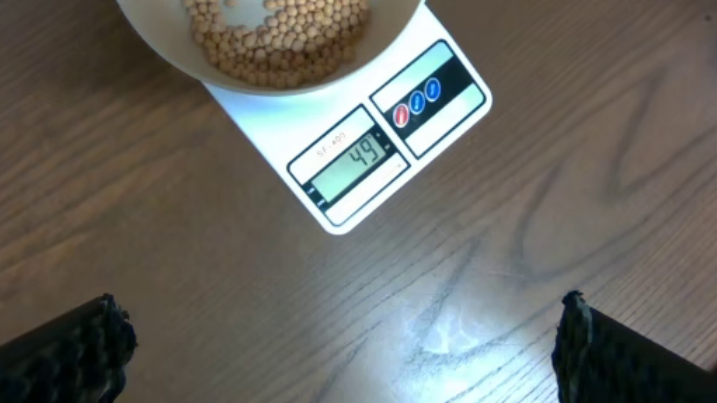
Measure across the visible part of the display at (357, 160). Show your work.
Actual size ≈ 5.1 cm
Endpoints: (320, 191), (378, 143)
Size in pixels = √((378 - 320)² + (191 - 143)²) = 75 px
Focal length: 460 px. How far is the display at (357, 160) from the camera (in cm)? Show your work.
Depth = focal length · actual size / size in pixels = 460 · 5.1 / 75 = 31.3 cm
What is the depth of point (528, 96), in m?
0.340
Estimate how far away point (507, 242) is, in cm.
33.2
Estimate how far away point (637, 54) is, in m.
0.350
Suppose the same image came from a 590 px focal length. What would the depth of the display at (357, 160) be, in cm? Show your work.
Depth = focal length · actual size / size in pixels = 590 · 5.1 / 75 = 40.1 cm
